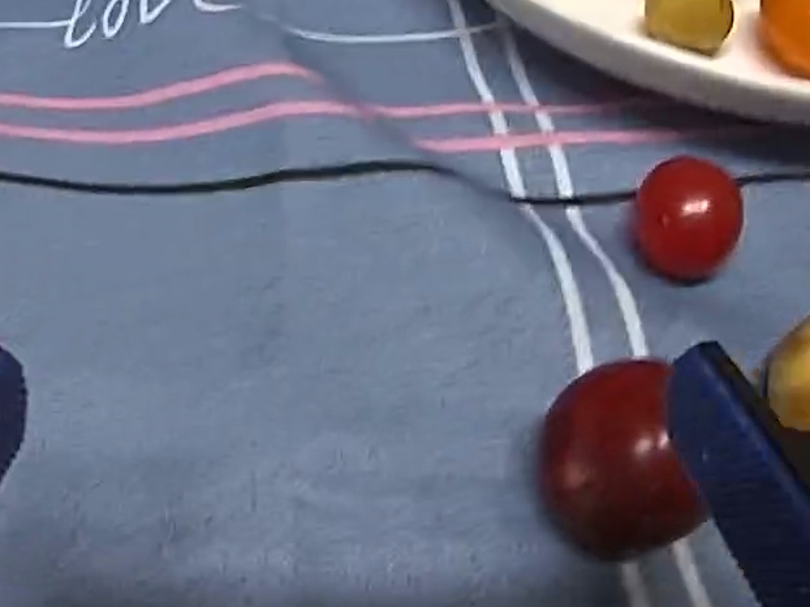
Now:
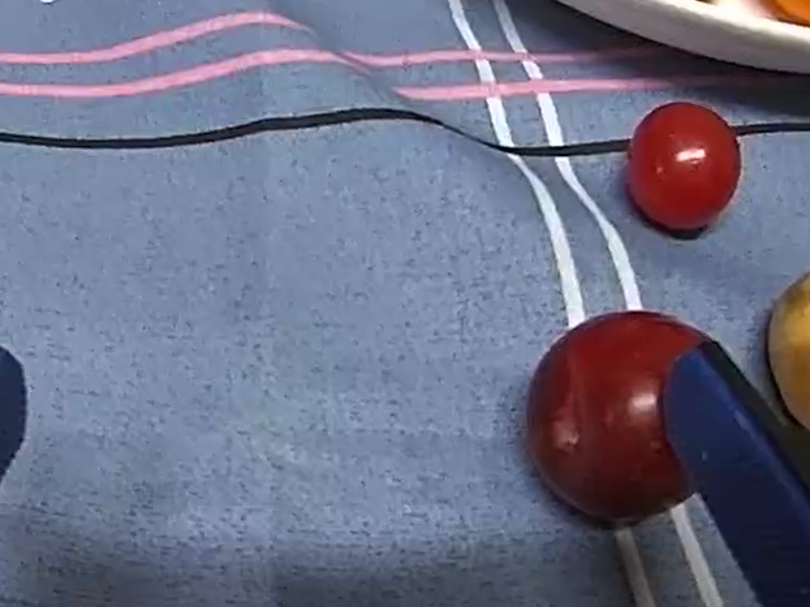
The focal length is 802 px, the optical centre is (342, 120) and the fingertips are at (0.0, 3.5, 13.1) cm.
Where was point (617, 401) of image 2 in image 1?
[624, 442]
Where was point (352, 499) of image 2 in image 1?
[369, 534]
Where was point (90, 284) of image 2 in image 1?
[113, 329]
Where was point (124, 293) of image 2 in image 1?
[146, 339]
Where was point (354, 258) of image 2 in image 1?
[371, 306]
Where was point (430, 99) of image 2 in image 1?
[445, 151]
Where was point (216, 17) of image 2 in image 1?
[237, 68]
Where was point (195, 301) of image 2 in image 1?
[216, 346]
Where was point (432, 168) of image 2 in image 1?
[447, 219]
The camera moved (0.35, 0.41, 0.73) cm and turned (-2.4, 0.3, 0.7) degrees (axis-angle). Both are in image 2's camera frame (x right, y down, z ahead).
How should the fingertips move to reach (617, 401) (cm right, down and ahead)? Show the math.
Match in image 1: (624, 442)
Lens distortion: too large to triangulate
Depth by eye ~ 11.8 cm
Right of the camera ~ 4.4 cm
Down from the camera ~ 4.5 cm
Offset = (right, down, depth) - fingertips = (4.4, 4.5, 11.8) - (0.0, 3.5, 13.1) = (4.4, 1.0, -1.3) cm
Between the fingers? maybe
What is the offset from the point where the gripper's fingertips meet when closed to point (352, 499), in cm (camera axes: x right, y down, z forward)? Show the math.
Match in image 1: (369, 534)
Lens distortion: too large to triangulate
Depth by eye ~ 13.6 cm
Right of the camera ~ 0.2 cm
Down from the camera ~ 7.0 cm
Offset = (right, down, depth) - fingertips = (0.2, 7.0, 13.6) - (0.0, 3.5, 13.1) = (0.2, 3.5, 0.5) cm
Between the fingers? no
